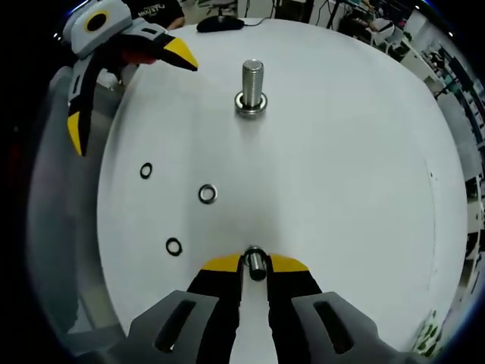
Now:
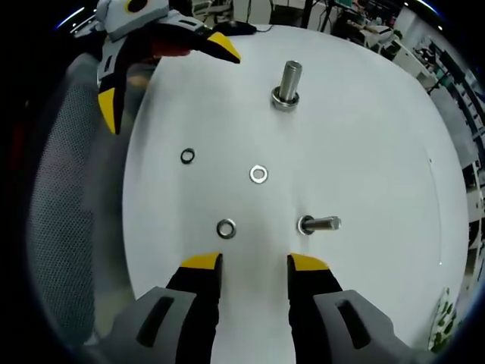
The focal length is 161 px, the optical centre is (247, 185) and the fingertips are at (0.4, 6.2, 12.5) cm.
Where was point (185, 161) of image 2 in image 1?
[143, 176]
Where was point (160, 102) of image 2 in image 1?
[134, 110]
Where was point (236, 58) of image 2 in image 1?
[193, 66]
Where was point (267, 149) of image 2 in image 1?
[225, 163]
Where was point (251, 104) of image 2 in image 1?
[215, 112]
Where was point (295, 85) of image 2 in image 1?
[259, 89]
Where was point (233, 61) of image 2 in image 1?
[190, 69]
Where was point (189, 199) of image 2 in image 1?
[145, 213]
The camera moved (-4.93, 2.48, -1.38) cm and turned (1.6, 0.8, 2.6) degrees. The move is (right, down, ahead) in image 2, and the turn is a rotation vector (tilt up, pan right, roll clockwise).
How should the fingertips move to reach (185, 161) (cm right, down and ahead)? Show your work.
Match in image 1: (143, 176)
Lens distortion: too large to triangulate
Depth ≈ 16.6 cm
Right of the camera ≈ -6.9 cm
Down from the camera ≈ -2.6 cm
From the fingertips = (right, down, depth) − fingertips = (-6.9, -2.6, 16.6) − (0.4, 6.2, 12.5) = (-7.3, -8.8, 4.1) cm
Is that point where the fingertips would close? no
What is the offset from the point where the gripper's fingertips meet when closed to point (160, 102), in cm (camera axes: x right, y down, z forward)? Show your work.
Match in image 1: (134, 110)
Lens distortion: too large to triangulate
Depth ≈ 19.4 cm
Right of the camera ≈ -13.3 cm
Down from the camera ≈ -12.6 cm
From the fingertips = (right, down, depth) − fingertips = (-13.3, -12.6, 19.4) − (0.4, 6.2, 12.5) = (-13.7, -18.8, 6.9) cm
Is that point where the fingertips would close? no
